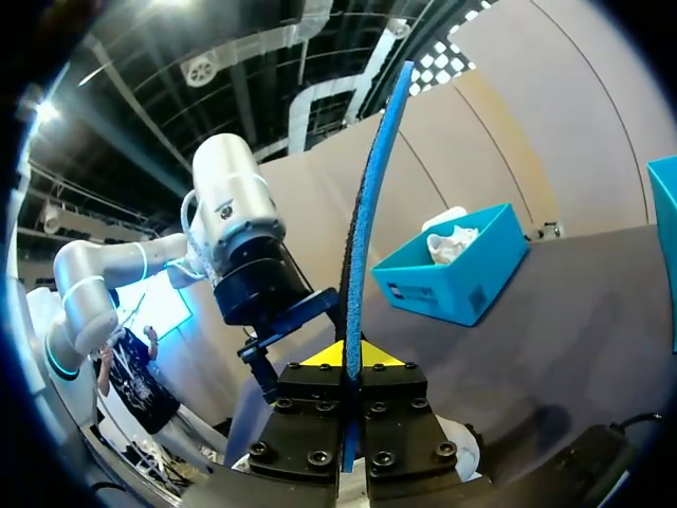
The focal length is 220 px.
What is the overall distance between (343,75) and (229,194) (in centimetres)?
510.3

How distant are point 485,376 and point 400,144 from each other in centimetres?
200.6

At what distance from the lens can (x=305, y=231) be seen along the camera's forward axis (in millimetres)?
1682

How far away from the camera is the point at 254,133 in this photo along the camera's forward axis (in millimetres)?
4201

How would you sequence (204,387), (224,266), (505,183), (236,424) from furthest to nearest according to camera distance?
1. (505,183)
2. (204,387)
3. (236,424)
4. (224,266)

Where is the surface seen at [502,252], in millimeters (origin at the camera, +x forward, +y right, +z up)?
(419, 335, 18)

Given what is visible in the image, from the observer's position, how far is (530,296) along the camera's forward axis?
0.33m

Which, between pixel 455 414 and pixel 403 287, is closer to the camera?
pixel 455 414

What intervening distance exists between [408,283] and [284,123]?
212.34 inches

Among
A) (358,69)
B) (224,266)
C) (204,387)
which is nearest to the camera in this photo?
(224,266)

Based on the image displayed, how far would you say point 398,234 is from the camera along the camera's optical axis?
1929 mm

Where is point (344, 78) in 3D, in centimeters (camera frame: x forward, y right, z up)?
(362.3, -19.8, 390.3)

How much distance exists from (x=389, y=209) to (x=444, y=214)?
19.04 inches

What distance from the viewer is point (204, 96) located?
8.215 ft

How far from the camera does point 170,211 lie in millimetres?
4081

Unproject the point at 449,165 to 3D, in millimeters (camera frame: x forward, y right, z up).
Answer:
(1784, 877, 869)

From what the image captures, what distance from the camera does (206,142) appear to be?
0.795ft

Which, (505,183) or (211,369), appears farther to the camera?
(505,183)

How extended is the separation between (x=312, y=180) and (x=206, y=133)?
367.5 centimetres

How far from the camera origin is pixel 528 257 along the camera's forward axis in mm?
435

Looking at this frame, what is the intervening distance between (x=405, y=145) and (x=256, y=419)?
2.16 meters

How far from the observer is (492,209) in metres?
0.50

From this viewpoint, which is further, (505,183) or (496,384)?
(505,183)
